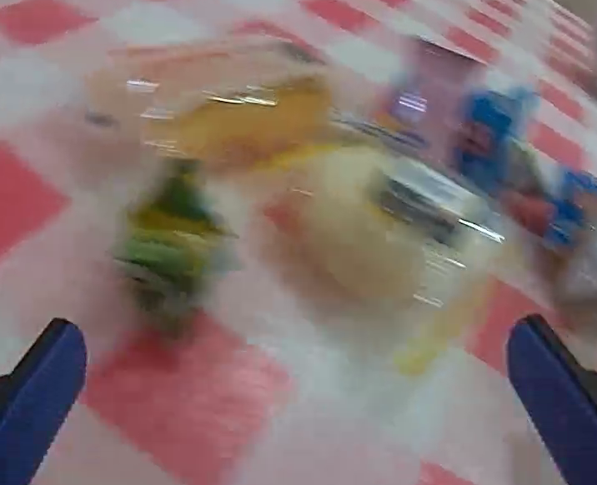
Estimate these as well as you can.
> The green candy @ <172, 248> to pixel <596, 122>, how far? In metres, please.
Looks like 0.473 m.
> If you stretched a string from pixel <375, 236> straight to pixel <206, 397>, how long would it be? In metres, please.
It's about 0.081 m.
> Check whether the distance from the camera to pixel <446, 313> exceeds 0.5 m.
no
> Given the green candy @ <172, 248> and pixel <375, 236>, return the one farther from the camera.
I think pixel <375, 236>.
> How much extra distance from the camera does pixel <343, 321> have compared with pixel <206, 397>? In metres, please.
0.038 m farther.
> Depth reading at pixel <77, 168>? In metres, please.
0.203 m, roughly.
